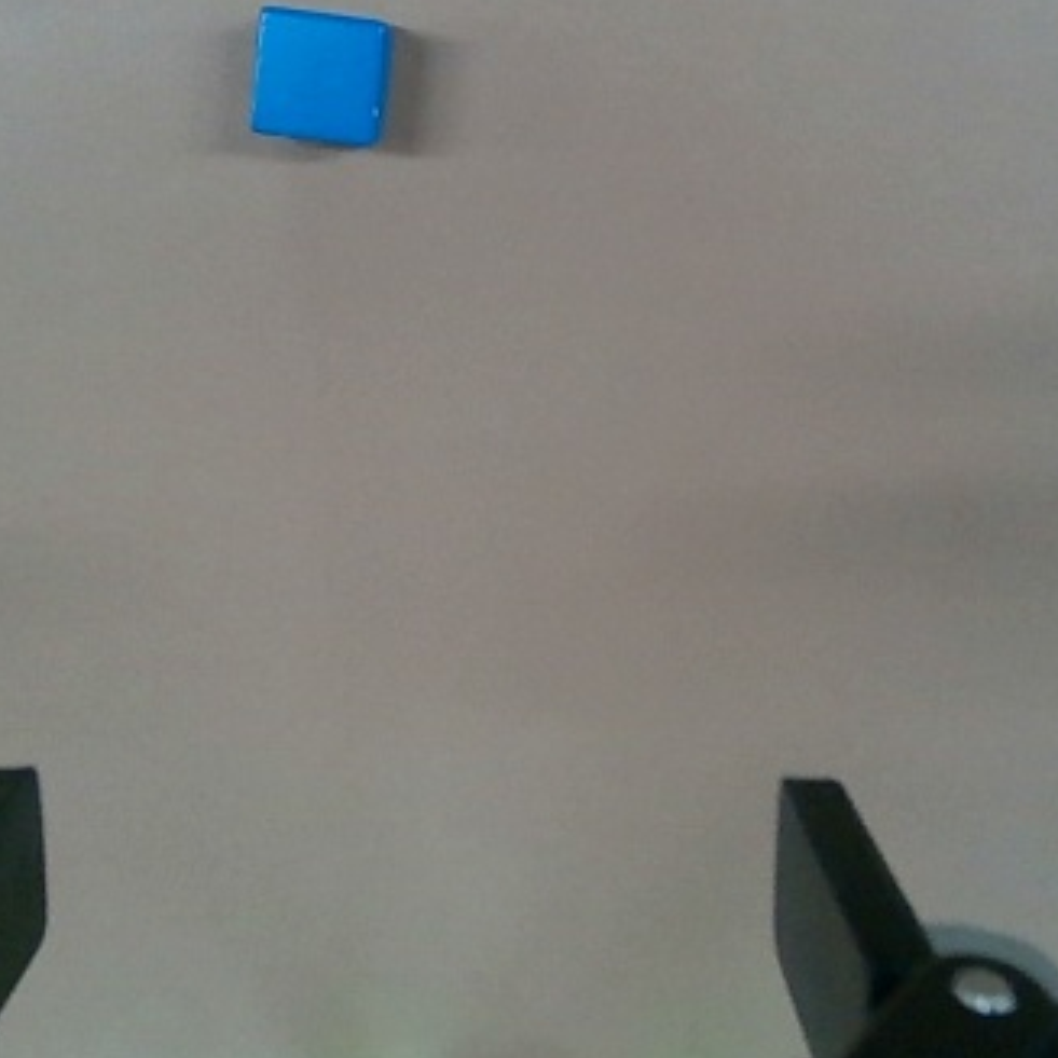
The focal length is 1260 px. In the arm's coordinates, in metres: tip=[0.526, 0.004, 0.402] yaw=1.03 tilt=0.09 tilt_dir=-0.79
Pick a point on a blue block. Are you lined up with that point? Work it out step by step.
Blue block: pixel (321, 63)
Going straight down, the gripper lands at: (492, 304)
Gap right in the image: about -0.066 m
Gap up in the image: about 0.104 m
Image right, in the arm's axes = (cos(yaw), sin(yaw)) = (cos(1.03), sin(1.03)) = (0.515, 0.857)
Image up, in the arm's axes = (-sin(yaw), cos(yaw)) = (-0.857, 0.515)
Move = gap right * image right + gap up * image up = -0.066 * (0.515, 0.857) + 0.104 * (-0.857, 0.515) = (-0.123, -0.003) m
Target = tip + move = (0.526, 0.004) + (-0.123, -0.003) = (0.403, 0.001) m
Distance to move = sqrt((-0.123)^2 + (-0.003)^2) = 0.123 m
Lined up (within 0.02 m)? 0.123 >= 0.02, so no
